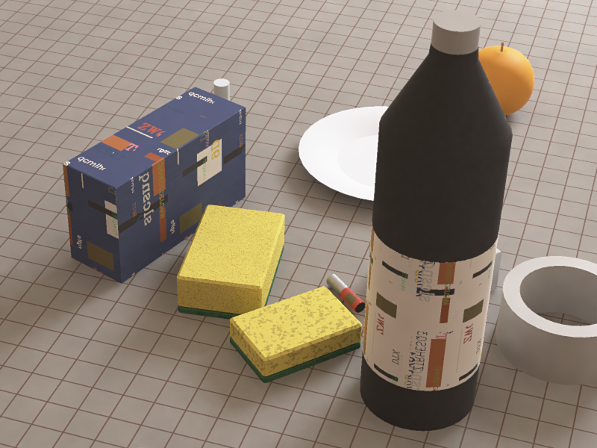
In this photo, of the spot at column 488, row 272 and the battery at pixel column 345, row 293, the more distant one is the battery at pixel column 345, row 293.
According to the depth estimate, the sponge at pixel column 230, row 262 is 1.047 m from the camera.
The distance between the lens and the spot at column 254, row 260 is 1.050 m.
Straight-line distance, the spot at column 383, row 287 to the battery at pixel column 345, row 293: 0.173 m.
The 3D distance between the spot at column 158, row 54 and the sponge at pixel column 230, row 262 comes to 0.439 m.
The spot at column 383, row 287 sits 0.891 m from the camera.
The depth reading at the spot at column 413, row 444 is 0.935 m.
